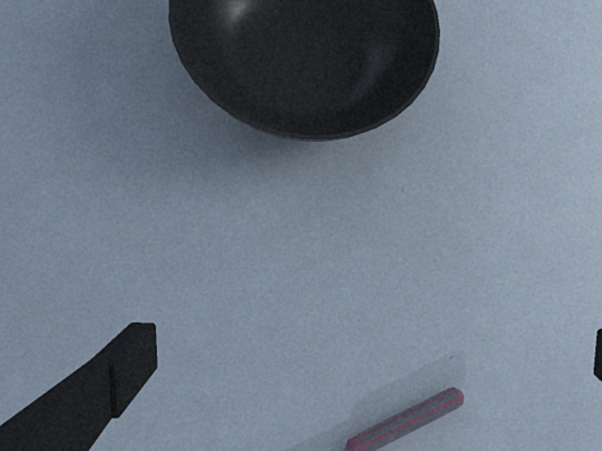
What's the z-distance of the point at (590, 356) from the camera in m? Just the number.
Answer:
0.360
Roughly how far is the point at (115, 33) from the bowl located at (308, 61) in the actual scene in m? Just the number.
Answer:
0.135
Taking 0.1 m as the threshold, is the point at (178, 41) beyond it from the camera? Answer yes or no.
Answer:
yes
